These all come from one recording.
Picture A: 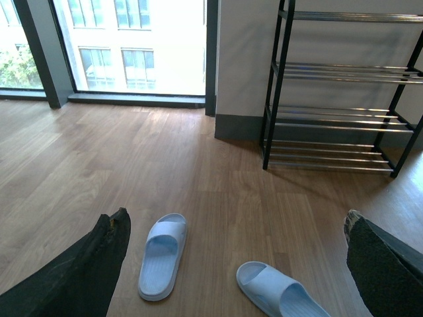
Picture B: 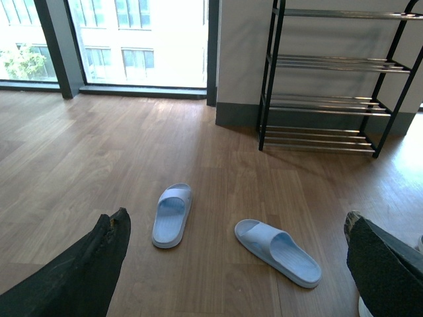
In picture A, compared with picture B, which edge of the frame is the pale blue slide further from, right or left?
right
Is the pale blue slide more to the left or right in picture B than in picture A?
right
